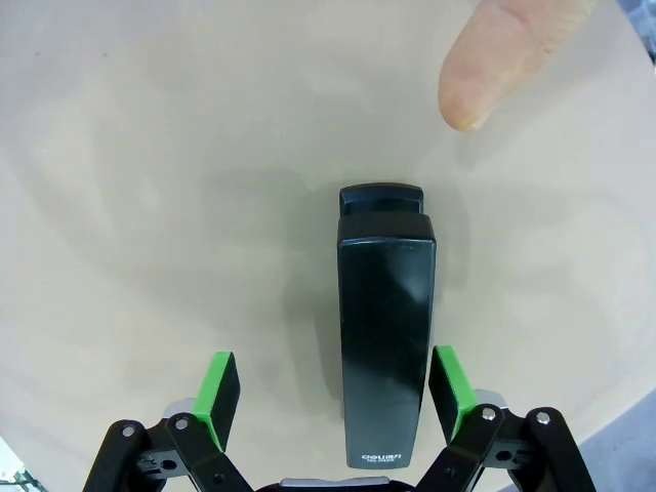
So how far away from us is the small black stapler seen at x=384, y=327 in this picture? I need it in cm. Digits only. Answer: 10.6
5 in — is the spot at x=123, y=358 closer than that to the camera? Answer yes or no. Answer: No.
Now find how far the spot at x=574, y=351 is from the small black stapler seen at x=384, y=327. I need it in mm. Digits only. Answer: 121
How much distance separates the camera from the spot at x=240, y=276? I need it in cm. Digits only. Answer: 16.1
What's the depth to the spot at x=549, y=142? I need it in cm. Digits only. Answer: 13.1
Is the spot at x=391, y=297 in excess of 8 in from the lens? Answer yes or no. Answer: No.
